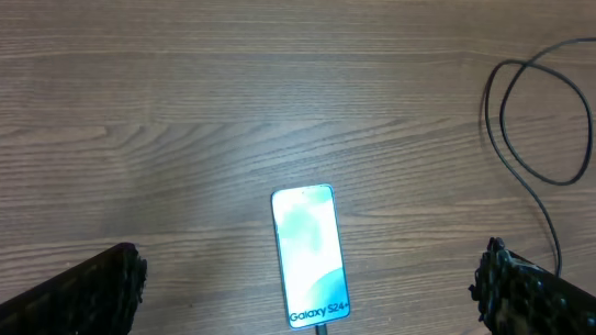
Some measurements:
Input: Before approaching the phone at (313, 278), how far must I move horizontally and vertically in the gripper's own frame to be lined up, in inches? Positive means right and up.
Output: [-0.1, -10.1]
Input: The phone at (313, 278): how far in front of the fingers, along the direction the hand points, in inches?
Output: 9.0
